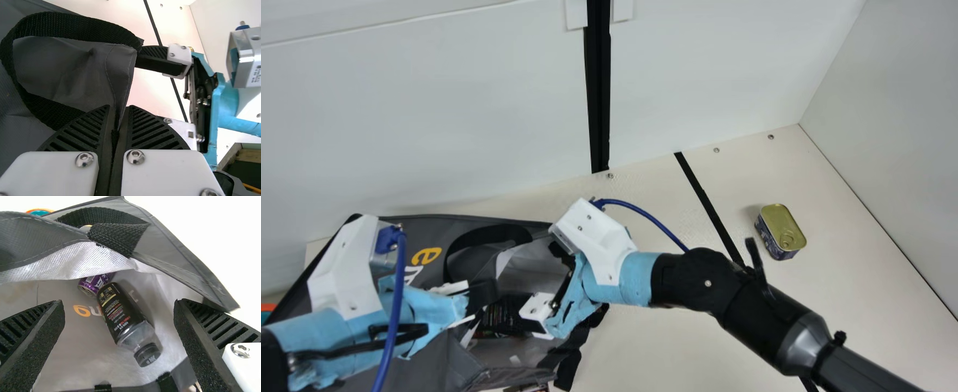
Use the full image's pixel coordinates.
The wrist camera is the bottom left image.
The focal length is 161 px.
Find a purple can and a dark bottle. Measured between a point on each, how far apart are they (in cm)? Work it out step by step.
Purple can: at (87, 285), depth: about 32.8 cm
Dark bottle: at (120, 312), depth: about 26.9 cm
Gap in the image plane: about 8.5 cm
Depth gap = 32.8 - 26.9 = 5.9 cm
Straight-line distance = sqrt(gap in the image plane^2 + depth gap^2) = sqrt(8.5^2 + 5.9^2) = 10.3 cm
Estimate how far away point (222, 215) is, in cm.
31.3
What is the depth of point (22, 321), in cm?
8.4
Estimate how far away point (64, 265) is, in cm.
12.0
